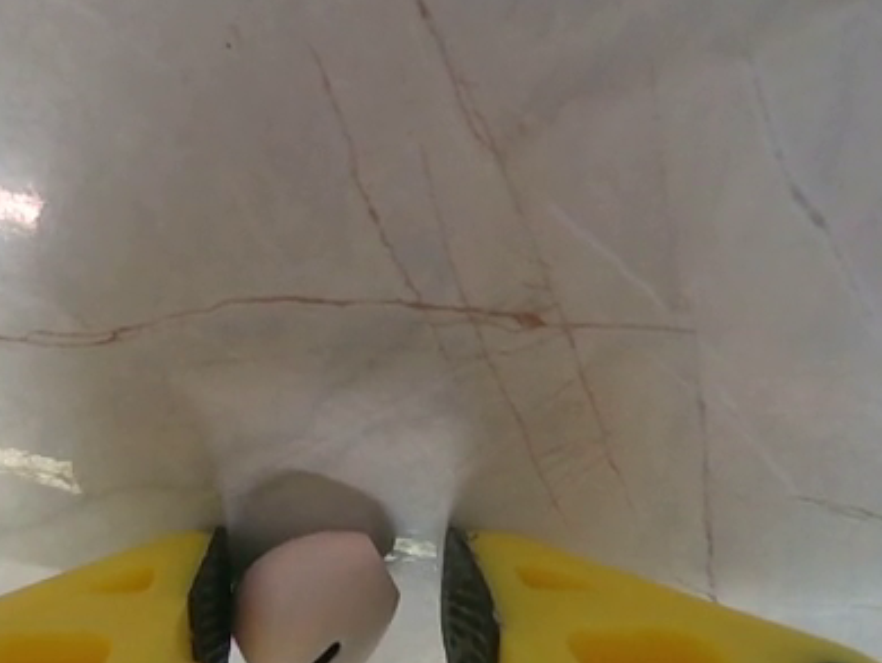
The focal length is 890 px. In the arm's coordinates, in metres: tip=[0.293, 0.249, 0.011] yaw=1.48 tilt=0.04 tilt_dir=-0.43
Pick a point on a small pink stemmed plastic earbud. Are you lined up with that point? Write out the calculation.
Small pink stemmed plastic earbud: at (313, 600)
Going straight down, the gripper lands at: (333, 578)
Offset right in the image ≈ -0.002 m
Offset up in the image ≈ 0.005 m, after correcting for the viewing angle (in raw pixels, the point is below the landing spot)
Image right, in the arm's axes = (cos(yaw), sin(yaw)) = (cos(1.48), sin(1.48)) = (0.091, 0.996)
Image up, in the arm's axes = (-sin(yaw), cos(yaw)) = (-0.996, 0.091)
Move = offset right × image right + offset up × image up = -0.002 × (0.091, 0.996) + 0.005 × (-0.996, 0.091) = (-0.005, -0.002) m
New position = tip + move = (0.293, 0.249) + (-0.005, -0.002) = (0.288, 0.247) m
Distance to move = √((-0.005)² + (-0.002)²) = 0.005 m
Lined up (within 0.02 m)? 0.005 < 0.02, so yes
